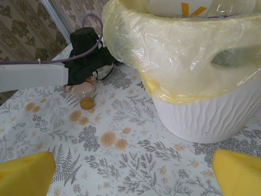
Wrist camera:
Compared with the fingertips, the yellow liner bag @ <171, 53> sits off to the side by 37 mm to the right.
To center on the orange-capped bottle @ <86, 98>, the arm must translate left.
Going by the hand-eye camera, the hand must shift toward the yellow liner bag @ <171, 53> up.
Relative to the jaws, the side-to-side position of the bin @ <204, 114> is 112 mm to the right.
